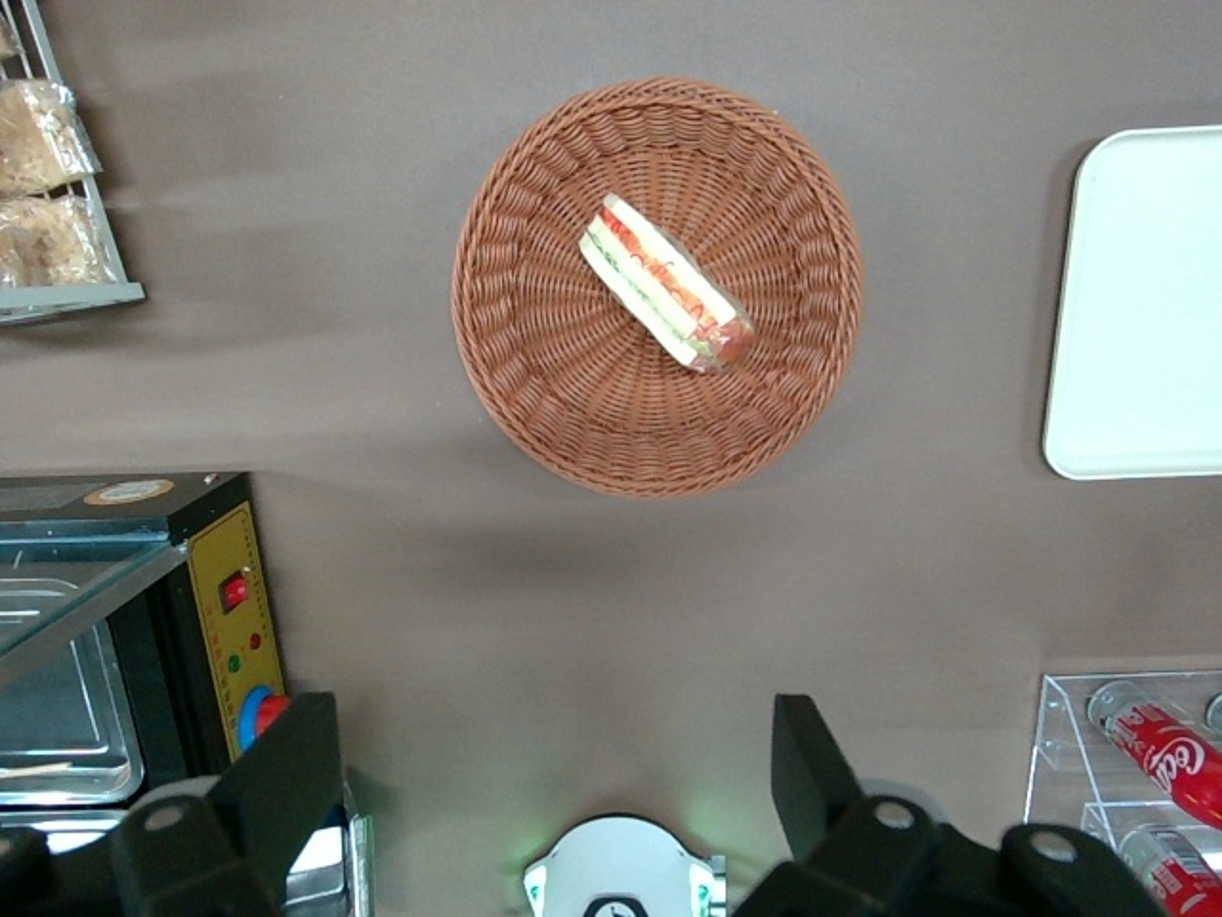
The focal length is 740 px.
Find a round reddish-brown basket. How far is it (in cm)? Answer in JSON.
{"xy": [569, 373], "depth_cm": 59.1}
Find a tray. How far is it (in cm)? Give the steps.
Position in the image: (1135, 396)
Edge pixels: (1133, 130), (1133, 476)
Size in pixels = 476 - 130 = 346 px
Real size ~ 26.8 cm
Depth = focal length * real size / size in pixels = 740 * 26.8 / 346 = 57.3 cm
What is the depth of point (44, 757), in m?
0.591
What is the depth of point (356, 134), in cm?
55.6
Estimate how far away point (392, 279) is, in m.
0.586
